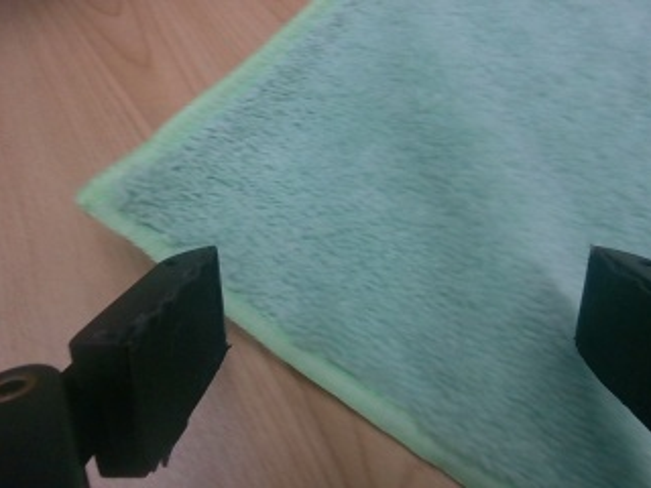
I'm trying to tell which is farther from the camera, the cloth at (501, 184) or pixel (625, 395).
cloth at (501, 184)

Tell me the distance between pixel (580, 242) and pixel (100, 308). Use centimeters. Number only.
14.0

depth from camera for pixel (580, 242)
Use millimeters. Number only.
118

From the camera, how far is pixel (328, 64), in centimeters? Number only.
16.0

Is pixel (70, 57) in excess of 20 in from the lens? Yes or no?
no

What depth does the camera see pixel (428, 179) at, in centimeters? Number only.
13.5

